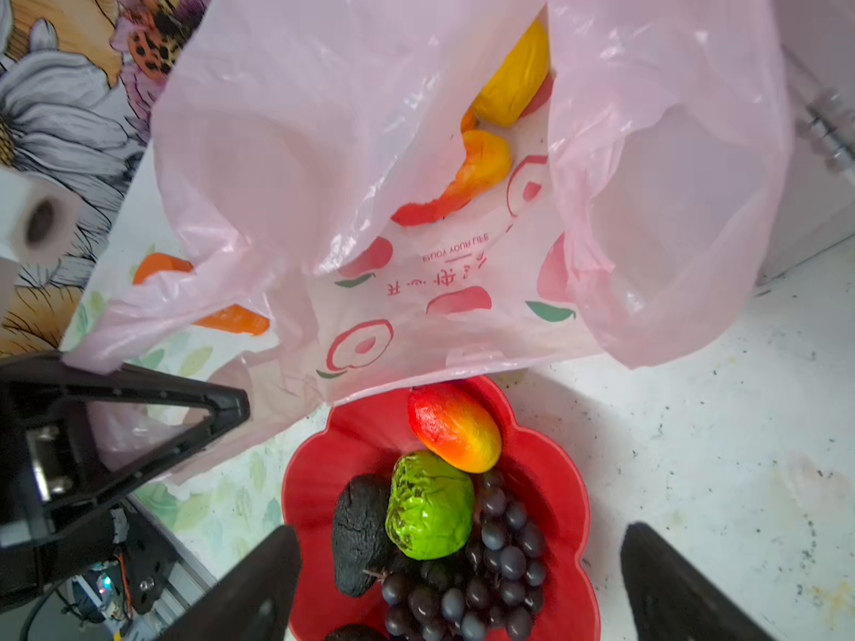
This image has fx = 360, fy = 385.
the avocado lateral offset from the jaws (cm; count left as positive)	7.5
the red plate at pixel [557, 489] lateral offset from the jaws (cm; positive means left)	-7.1
fingertips → the mango (cm)	15.2
fingers to the avocado forward along the gripper's axis (cm)	12.5
the red plate depth from viewpoint (cm)	25.6
